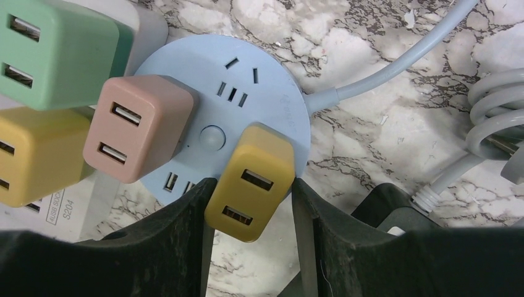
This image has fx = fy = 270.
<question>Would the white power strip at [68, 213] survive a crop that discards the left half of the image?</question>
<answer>No.</answer>
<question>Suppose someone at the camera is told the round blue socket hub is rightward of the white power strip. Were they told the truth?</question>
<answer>Yes.</answer>
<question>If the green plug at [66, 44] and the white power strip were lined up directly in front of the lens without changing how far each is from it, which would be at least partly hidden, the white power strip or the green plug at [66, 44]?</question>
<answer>The white power strip.</answer>
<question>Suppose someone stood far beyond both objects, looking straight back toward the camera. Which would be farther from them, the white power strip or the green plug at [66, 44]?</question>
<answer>The green plug.</answer>
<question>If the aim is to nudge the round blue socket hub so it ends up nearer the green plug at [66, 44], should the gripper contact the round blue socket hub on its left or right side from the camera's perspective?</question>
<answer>Right.</answer>
